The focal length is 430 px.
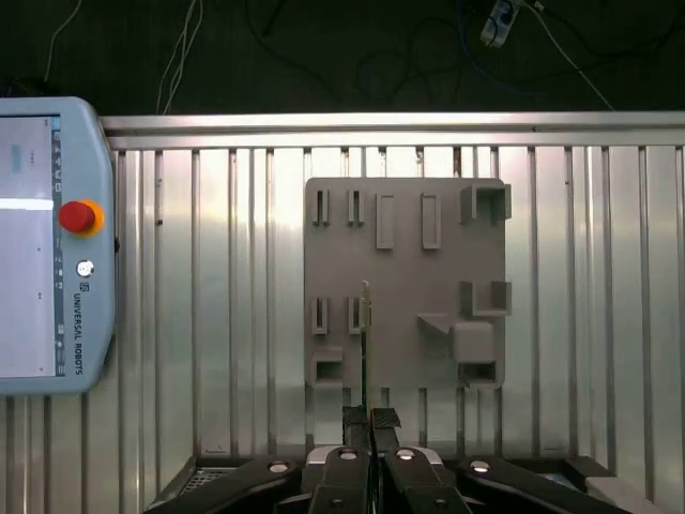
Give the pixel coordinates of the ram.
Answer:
(365,342)

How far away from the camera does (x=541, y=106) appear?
128.7cm

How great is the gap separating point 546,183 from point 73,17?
155.1 cm

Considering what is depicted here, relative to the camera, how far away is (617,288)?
0.45 metres

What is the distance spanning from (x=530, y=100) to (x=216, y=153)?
1.16 m

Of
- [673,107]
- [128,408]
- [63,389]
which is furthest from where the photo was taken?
[673,107]

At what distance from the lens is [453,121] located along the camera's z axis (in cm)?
45.1

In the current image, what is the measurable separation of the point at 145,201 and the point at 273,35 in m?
1.06

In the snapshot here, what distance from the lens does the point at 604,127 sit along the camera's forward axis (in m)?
0.45

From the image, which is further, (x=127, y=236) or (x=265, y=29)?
(x=265, y=29)

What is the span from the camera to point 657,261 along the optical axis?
1.463 ft

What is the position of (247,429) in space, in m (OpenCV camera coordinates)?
(-0.098, 0.175, 0.444)

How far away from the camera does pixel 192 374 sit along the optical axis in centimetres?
44.7

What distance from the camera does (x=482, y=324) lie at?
30.3 cm

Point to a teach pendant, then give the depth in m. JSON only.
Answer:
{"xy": [48, 246], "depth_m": 0.419}

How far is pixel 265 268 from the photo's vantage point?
44.9 cm

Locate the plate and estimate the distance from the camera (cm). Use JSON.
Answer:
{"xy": [408, 269], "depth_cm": 44.0}

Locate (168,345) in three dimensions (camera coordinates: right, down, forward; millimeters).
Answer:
(-182, 87, 448)

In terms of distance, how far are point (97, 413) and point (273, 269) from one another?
0.24m

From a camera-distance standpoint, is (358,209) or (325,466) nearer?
(325,466)
